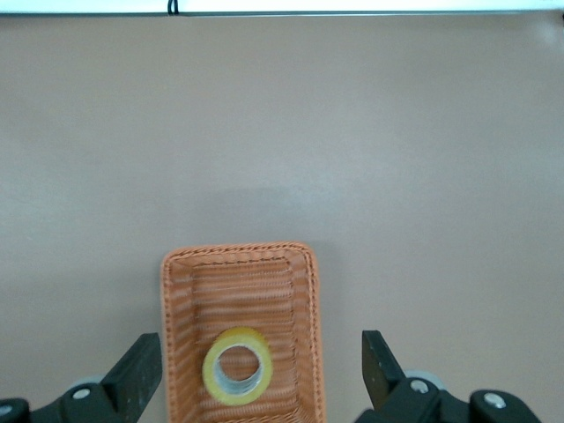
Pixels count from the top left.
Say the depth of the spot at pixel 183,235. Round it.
about 58 centimeters
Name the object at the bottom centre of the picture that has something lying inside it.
a woven basket
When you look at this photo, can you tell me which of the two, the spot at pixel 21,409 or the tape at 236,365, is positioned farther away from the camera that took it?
the tape at 236,365
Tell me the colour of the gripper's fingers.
The gripper's fingers are black.
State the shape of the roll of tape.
a ring
